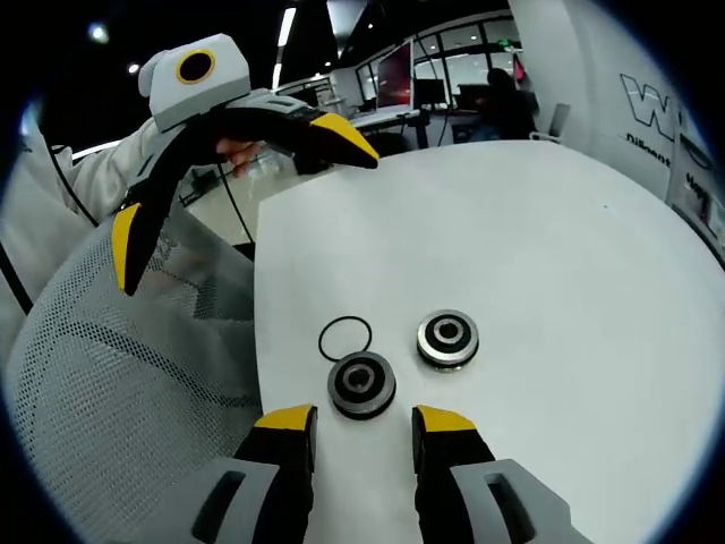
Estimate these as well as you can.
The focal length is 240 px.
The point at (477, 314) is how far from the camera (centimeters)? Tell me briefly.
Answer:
The camera is separated from the point at (477, 314) by 17.7cm.
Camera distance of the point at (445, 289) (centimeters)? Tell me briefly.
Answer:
The z-distance from the camera to the point at (445, 289) is 20.2cm.
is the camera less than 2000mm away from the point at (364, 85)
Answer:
No
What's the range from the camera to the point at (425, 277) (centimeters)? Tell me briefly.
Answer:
Measured from the camera, the point at (425, 277) is 21.9cm away.
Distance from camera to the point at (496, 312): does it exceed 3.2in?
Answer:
Yes
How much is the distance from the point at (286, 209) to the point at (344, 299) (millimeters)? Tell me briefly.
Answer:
The Euclidean distance from the point at (286, 209) to the point at (344, 299) measures 296mm.
